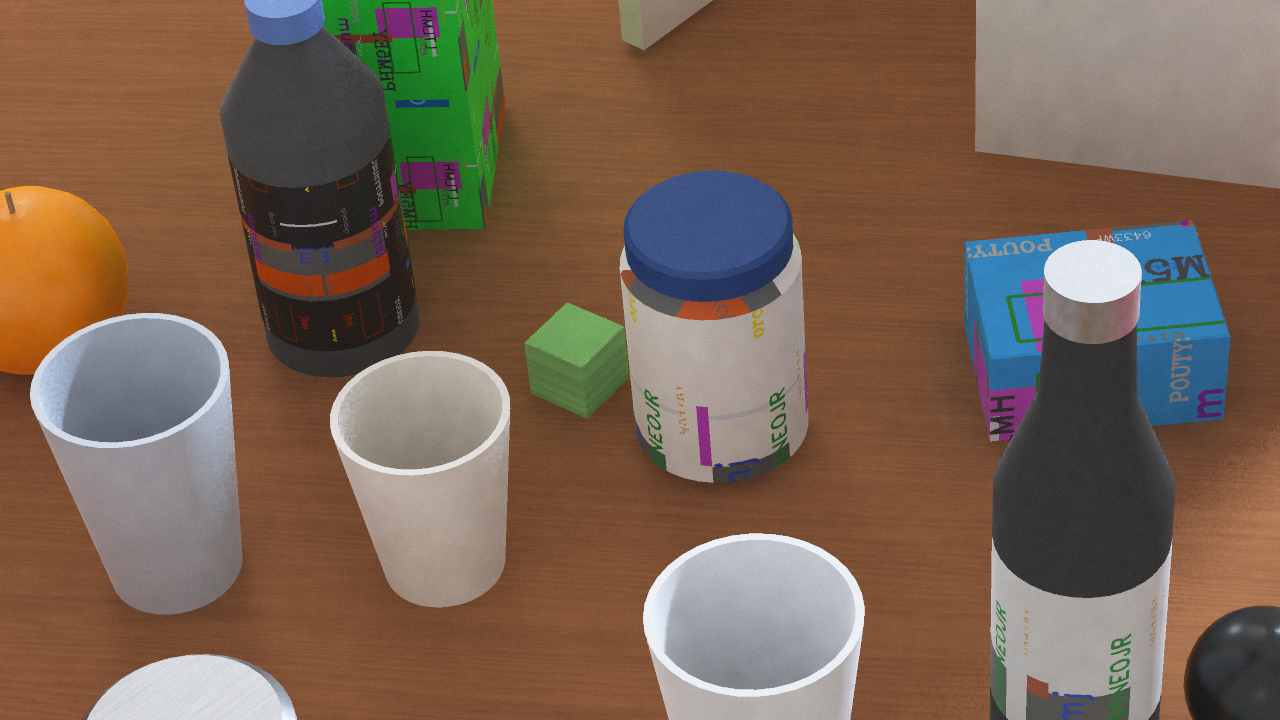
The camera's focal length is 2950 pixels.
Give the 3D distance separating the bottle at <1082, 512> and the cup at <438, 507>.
26.4 cm.

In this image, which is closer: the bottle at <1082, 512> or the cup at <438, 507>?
The bottle.

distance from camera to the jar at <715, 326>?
112.4 cm.

